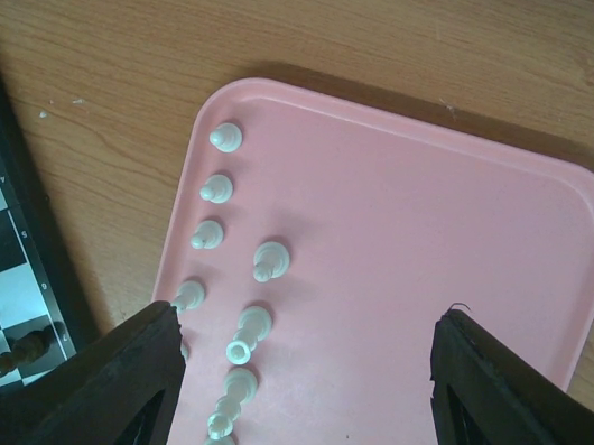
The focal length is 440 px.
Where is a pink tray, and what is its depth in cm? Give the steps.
Location: (406, 218)
Opposite edges: (165, 248), (580, 350)
Apparent span = sqrt((580 - 165)**2 + (350 - 248)**2) = 427 px
Actual span ~ 22.2 cm
Depth = focal length * actual span / apparent span = 440 * 22.2 / 427 = 22.9 cm
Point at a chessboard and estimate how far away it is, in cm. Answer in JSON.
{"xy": [15, 294], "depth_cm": 25.1}
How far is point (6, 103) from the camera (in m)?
0.26
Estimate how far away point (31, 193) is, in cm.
25.0
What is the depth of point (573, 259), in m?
0.22
